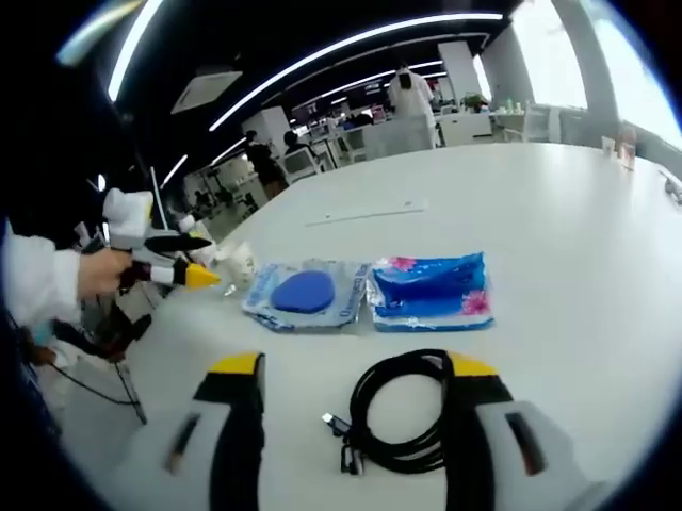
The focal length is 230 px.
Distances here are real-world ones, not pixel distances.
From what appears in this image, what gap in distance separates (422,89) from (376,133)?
1.446 m

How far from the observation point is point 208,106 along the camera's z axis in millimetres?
3015

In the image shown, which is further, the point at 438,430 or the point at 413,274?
the point at 413,274

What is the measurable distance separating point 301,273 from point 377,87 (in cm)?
329.5

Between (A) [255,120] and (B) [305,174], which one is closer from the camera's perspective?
(B) [305,174]

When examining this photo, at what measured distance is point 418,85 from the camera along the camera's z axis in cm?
183.6

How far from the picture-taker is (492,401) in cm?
6.0

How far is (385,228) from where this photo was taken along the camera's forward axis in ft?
1.332

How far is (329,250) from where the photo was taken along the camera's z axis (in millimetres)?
408

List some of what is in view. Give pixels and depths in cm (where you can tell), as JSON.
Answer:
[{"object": "blue printed packet", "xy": [432, 290], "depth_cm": 23.0}, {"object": "white table", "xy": [575, 234]}]

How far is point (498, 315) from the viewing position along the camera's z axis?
0.613ft

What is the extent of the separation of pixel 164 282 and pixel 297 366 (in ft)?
0.645

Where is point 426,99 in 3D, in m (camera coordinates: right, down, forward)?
(0.849, -1.792, 1.930)

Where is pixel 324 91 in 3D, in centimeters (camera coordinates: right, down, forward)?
(-64.5, -409.9, 428.4)

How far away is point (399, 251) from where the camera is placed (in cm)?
33.4

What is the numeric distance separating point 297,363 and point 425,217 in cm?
32.0

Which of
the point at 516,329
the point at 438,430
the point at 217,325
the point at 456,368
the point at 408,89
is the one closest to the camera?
the point at 456,368

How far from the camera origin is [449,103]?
3.810 meters
